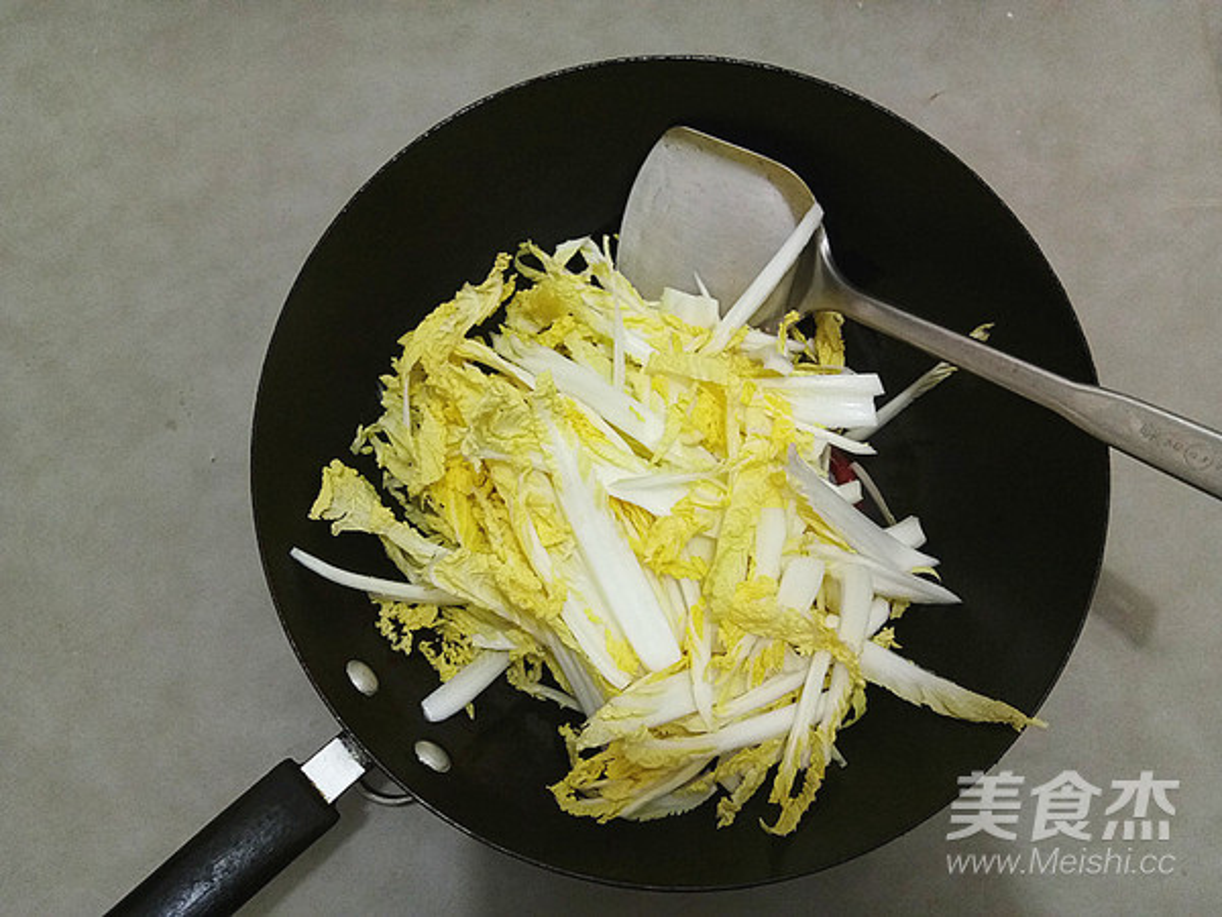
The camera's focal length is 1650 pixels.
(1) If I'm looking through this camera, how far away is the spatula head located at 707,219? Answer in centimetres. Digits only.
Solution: 64.2
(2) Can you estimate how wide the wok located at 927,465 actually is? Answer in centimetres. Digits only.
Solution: 31.7
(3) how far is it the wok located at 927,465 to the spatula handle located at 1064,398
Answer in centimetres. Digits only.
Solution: 11.0
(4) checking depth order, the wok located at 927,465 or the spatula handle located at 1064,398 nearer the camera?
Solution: spatula handle
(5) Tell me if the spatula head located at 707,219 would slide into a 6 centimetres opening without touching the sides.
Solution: no
